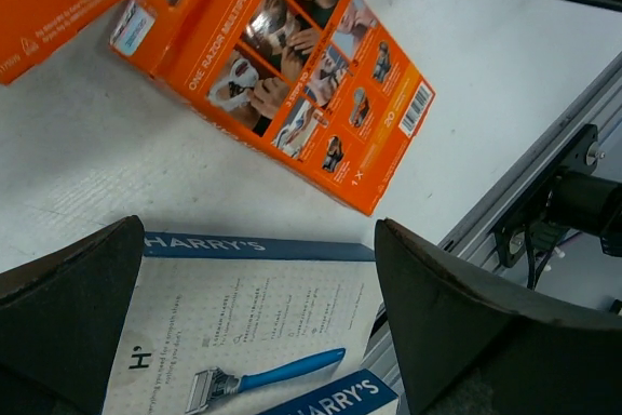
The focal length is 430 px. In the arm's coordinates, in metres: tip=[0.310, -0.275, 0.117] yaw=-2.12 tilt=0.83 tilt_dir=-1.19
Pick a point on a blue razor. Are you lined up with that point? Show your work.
Blue razor: pixel (213, 383)
Where the gripper would land if it went straight down: (168, 168)
Gap right in the picture ≈ 0.008 m
Gap up in the picture ≈ -0.119 m
Picture right, in the arm's axes = (cos(yaw), sin(yaw)) = (cos(-2.12), sin(-2.12)) = (-0.522, -0.853)
Picture up, in the arm's axes = (-sin(yaw), cos(yaw)) = (0.853, -0.522)
Move = gap right × picture right + gap up × picture up = 0.008 × (-0.522, -0.853) + (-0.119) × (0.853, -0.522) = (-0.106, 0.055) m
New position = tip + move = (0.310, -0.275) + (-0.106, 0.055) = (0.204, -0.220) m
Length of the move = √((-0.106)² + 0.055²) = 0.119 m
Lined up (within 0.02 m)? 0.119 ≥ 0.02, so no
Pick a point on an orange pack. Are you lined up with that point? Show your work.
Orange pack: pixel (268, 42)
Where the gripper would land if it went straight down: (168, 168)
Gap right in the picture ≈ 0.040 m
Gap up in the picture ≈ 0.065 m
Picture right, in the arm's axes = (cos(yaw), sin(yaw)) = (cos(-2.12), sin(-2.12)) = (-0.522, -0.853)
Picture up, in the arm's axes = (-sin(yaw), cos(yaw)) = (0.853, -0.522)
Move = gap right × picture right + gap up × picture up = 0.040 × (-0.522, -0.853) + 0.065 × (0.853, -0.522) = (0.035, -0.068) m
New position = tip + move = (0.310, -0.275) + (0.035, -0.068) = (0.345, -0.343) m
Length of the move = √(0.035² + (-0.068)²) = 0.076 m
Lined up (within 0.02 m)? 0.076 ≥ 0.02, so no
